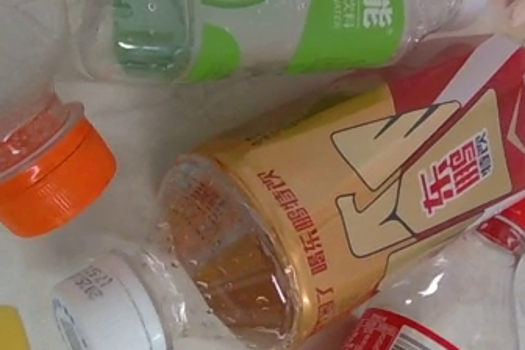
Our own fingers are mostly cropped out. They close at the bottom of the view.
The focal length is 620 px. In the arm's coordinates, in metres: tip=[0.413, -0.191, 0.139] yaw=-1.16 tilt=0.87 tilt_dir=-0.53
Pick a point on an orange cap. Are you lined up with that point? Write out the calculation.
Orange cap: pixel (53, 189)
Going straight down, the gripper lands at: (103, 252)
Offset right in the picture ≈ -0.014 m
Offset up in the picture ≈ 0.018 m
Picture right, in the arm's axes = (cos(yaw), sin(yaw)) = (cos(-1.16), sin(-1.16)) = (0.399, -0.917)
Picture up, in the arm's axes = (-sin(yaw), cos(yaw)) = (0.917, 0.399)
Move = offset right · picture right + offset up · picture up = -0.014 · (0.399, -0.917) + 0.018 · (0.917, 0.399) = (0.011, 0.020) m
Goal = tip + move = (0.413, -0.191) + (0.011, 0.020) = (0.424, -0.171) m
Length of the move = √(0.011² + 0.020²) = 0.023 m
Lined up (within 0.02 m)? 0.023 ≥ 0.02, so no
